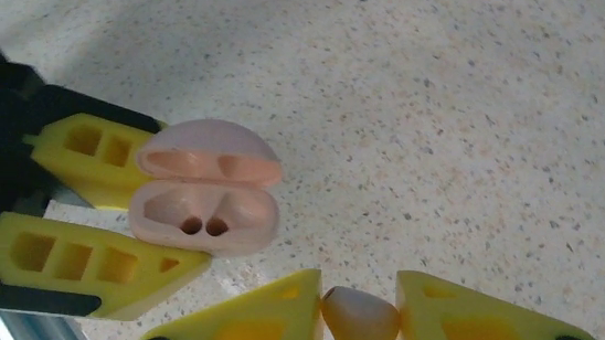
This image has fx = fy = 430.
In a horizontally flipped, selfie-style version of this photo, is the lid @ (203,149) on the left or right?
right

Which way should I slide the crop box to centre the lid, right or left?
left

